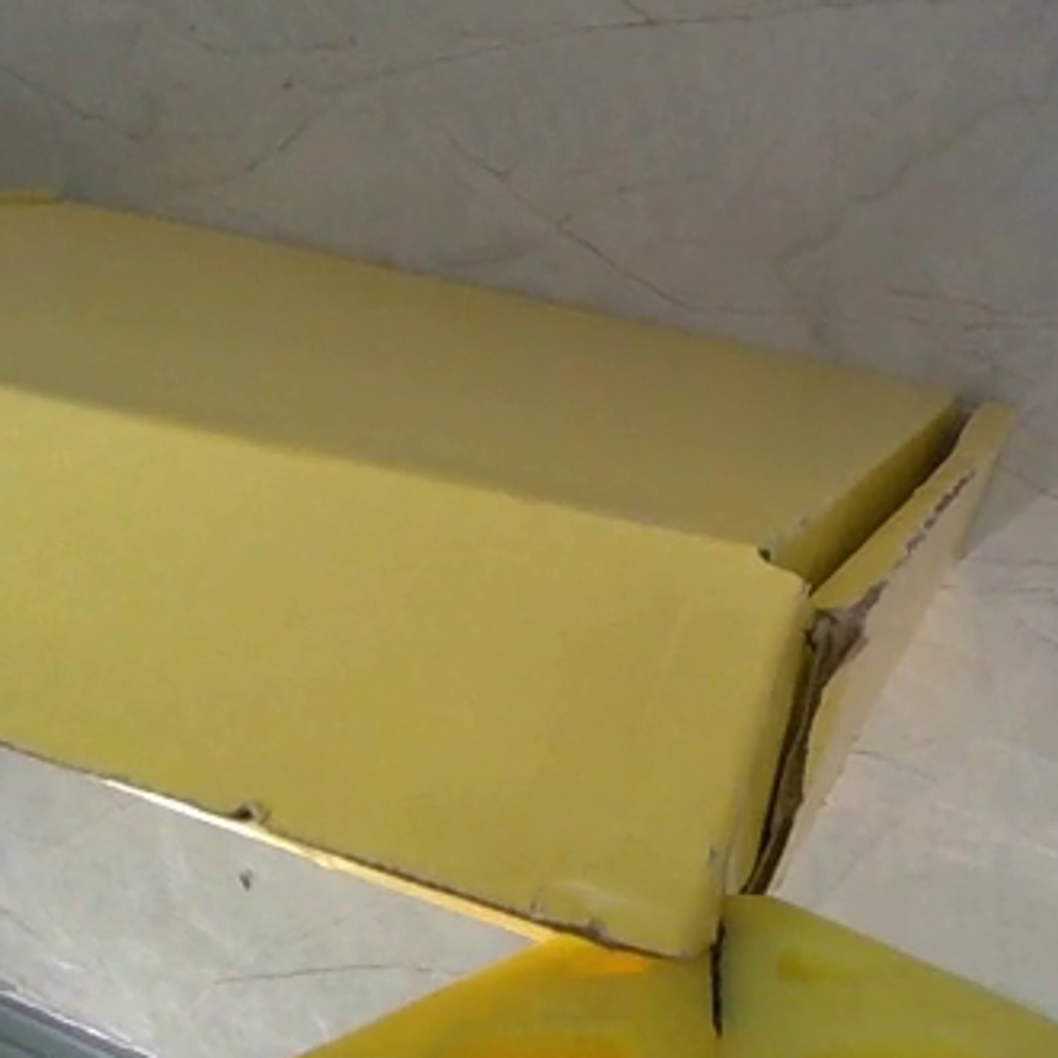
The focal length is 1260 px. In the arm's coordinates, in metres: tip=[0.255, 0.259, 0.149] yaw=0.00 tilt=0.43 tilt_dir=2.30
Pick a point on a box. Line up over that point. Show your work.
Box: at (266, 586)
Where the gripper would land: (940, 583)
Offset right in the image ≈ -0.038 m
Offset up in the image ≈ 0.026 m
Image right, in the arm's axes = (cos(yaw), sin(yaw)) = (cos(0.00), sin(0.00)) = (1.000, 0.000)
Image up, in the arm's axes = (-sin(yaw), cos(yaw)) = (0.000, 1.000)
Move = offset right * image right + offset up * image up = -0.038 * (1.000, 0.000) + 0.026 * (0.000, 1.000) = (-0.038, 0.026) m
New position = tip + move = (0.255, 0.259) + (-0.038, 0.026) = (0.217, 0.285) m
Distance to move = sqrt((-0.038)^2 + 0.026^2) = 0.046 m
Lined up before the move (within 0.02 m)? 0.046 >= 0.02, so no
